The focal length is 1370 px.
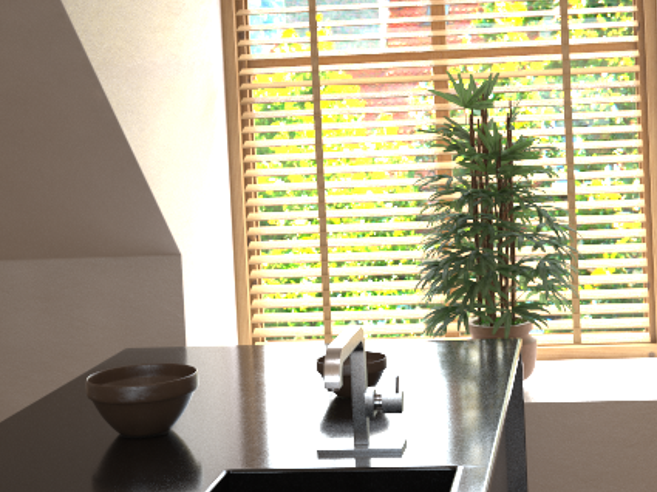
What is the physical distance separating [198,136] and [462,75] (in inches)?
34.9

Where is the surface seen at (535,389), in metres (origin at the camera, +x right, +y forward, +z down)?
(0.63, 4.14, 0.43)

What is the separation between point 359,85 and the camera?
4.63 metres

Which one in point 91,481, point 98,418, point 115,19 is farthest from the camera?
point 115,19

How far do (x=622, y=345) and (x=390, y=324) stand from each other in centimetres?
79

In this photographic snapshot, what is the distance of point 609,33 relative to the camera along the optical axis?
4458mm

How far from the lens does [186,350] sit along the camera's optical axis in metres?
3.45

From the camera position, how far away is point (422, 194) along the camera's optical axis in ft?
14.9

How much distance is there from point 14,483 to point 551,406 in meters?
2.00

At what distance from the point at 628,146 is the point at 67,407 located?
2205 mm

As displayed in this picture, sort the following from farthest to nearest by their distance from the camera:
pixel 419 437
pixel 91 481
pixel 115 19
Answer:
pixel 115 19 > pixel 419 437 > pixel 91 481

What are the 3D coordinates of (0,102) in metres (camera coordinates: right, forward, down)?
(-0.83, 3.55, -0.37)

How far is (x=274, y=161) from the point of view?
4.58 metres

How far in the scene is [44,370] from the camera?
423cm

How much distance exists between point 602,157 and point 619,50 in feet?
1.20

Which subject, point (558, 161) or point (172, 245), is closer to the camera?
point (172, 245)

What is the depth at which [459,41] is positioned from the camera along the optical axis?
4.55m

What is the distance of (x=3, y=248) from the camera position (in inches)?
164

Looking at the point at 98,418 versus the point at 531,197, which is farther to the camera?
the point at 531,197

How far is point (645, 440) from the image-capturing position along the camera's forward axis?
12.9 ft

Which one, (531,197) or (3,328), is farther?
(3,328)

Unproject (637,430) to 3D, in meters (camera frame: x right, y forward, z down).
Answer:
(0.89, 3.93, 0.53)

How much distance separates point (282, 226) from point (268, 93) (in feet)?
1.51
